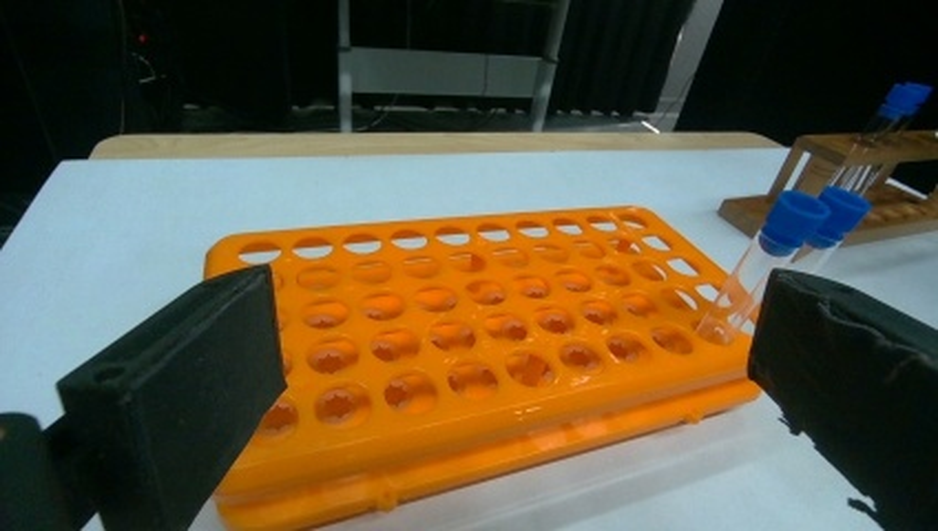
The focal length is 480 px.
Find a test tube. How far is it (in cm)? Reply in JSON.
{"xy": [799, 213], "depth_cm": 16.2}
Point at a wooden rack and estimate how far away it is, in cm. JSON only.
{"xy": [903, 215], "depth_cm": 43.4}
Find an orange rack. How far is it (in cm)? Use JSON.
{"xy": [494, 348], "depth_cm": 18.3}
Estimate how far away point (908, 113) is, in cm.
34.1
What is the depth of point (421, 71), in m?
1.70
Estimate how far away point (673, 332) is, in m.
0.21
